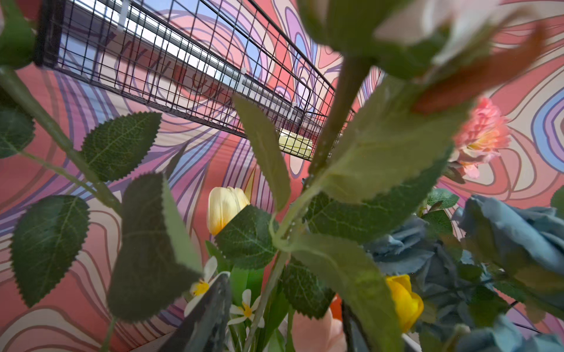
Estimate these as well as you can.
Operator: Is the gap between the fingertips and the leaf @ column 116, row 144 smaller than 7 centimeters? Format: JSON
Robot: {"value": false}
